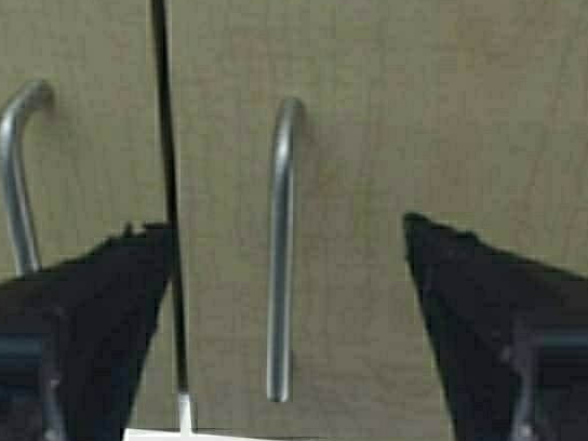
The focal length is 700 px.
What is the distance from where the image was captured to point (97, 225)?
0.755ft

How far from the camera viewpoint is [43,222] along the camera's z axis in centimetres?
23.1

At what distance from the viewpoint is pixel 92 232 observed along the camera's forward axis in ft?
0.763

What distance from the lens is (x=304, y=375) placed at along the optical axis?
261 millimetres

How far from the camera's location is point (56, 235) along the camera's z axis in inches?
9.20
